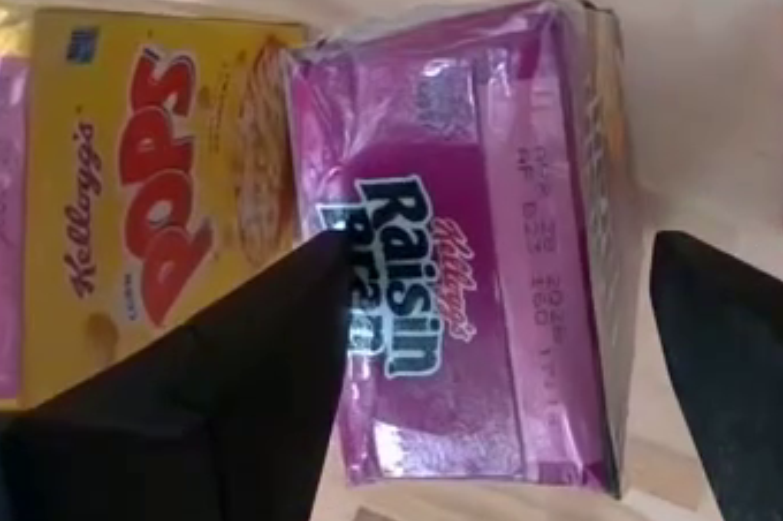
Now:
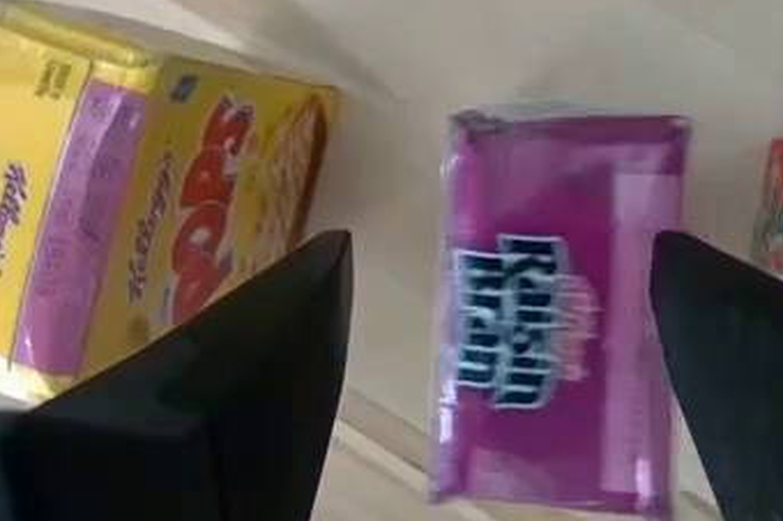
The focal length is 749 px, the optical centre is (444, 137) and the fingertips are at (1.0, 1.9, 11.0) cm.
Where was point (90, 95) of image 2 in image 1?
out of view
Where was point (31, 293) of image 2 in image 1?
out of view
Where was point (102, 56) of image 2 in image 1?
out of view
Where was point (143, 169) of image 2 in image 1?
[50, 147]
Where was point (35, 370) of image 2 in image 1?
out of view
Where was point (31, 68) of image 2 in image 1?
out of view
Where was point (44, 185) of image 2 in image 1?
out of view
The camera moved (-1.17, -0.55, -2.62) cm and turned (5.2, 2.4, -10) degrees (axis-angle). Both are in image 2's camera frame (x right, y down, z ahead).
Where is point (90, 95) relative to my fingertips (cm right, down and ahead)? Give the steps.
In image 1: out of view, so can't triangulate
Depth by eye ~ 13.9 cm
Right of the camera = (x - centre x) * depth / focal length = (90 - 444) * 13.9 / 749 = -6.6 cm
Down from the camera = (y - centre y) * depth / focal length = (95 - 137) * 13.9 / 749 = -0.8 cm
Offset = (right, down, depth) - fingertips = (-6.6, -0.8, 13.9) - (1.0, 1.9, 11.0) = (-7.6, -2.7, 2.9) cm
Between the fingers? no
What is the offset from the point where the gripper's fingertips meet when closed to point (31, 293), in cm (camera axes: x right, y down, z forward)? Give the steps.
In image 1: out of view, so can't triangulate
Depth by eye ~ 13.7 cm
Right of the camera ~ -7.7 cm
Down from the camera ~ 2.9 cm
Offset = (right, down, depth) - fingertips = (-7.7, 2.9, 13.7) - (1.0, 1.9, 11.0) = (-8.7, 1.0, 2.7) cm
Between the fingers? no
